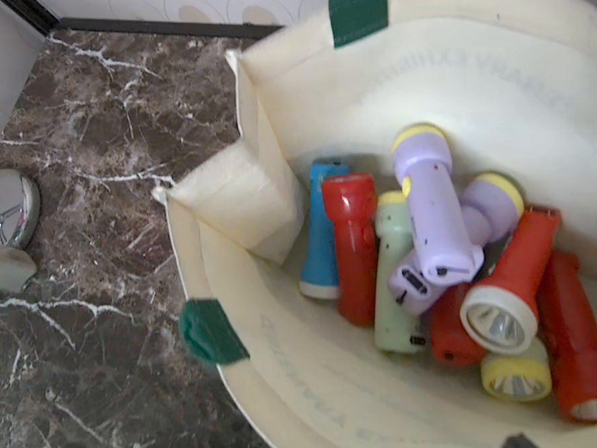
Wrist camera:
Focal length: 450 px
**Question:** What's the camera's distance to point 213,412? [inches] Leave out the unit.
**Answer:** 18.0

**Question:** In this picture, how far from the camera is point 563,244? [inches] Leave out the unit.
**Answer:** 14.6

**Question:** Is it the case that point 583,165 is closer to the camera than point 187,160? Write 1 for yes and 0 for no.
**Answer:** 1

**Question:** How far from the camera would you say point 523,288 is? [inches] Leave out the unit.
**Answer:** 12.0

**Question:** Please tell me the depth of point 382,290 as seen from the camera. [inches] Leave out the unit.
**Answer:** 14.4

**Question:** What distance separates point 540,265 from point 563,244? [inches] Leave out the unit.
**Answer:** 2.2

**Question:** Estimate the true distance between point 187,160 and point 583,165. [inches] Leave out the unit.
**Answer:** 16.6

